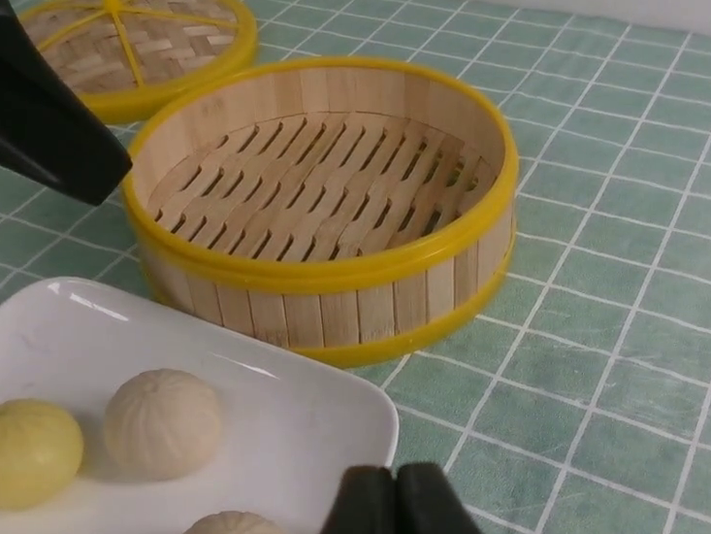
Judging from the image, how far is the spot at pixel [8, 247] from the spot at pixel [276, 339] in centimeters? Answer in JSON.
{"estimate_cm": 21.9}
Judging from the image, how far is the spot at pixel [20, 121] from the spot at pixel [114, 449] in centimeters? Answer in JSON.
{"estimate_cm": 15.5}
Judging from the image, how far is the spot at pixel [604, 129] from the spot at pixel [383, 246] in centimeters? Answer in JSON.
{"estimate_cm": 23.9}
